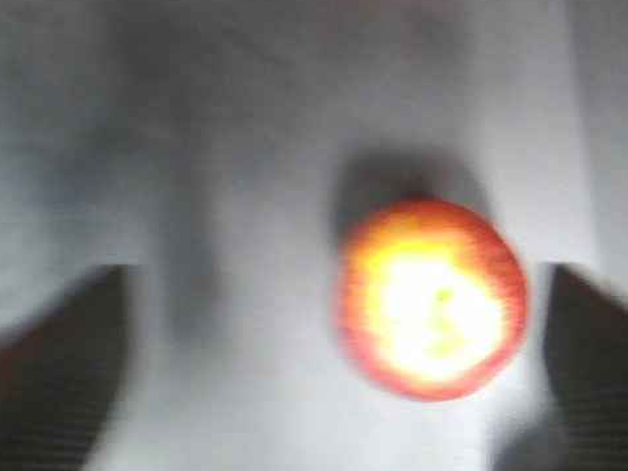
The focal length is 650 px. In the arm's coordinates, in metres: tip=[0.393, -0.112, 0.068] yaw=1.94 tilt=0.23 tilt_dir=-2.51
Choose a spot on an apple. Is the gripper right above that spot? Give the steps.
Apple: at (434, 297)
Where the gripper would land: (350, 170)
Gap right in the picture ≈ 0.028 m
Gap up in the picture ≈ -0.027 m
Picture right, in the arm's axes = (cos(yaw), sin(yaw)) = (cos(1.94), sin(1.94)) = (-0.361, 0.933)
Picture up, in the arm's axes = (-sin(yaw), cos(yaw)) = (-0.933, -0.361)
Move = gap right × picture right + gap up × picture up = 0.028 × (-0.361, 0.933) + (-0.027) × (-0.933, -0.361) = (0.015, 0.036) m
Target = tip + move = (0.393, -0.112) + (0.015, 0.036) = (0.408, -0.076) m
Distance to move = √(0.015² + 0.036²) = 0.039 m
Lined up (within 0.02 m)? 0.039 ≥ 0.02, so no
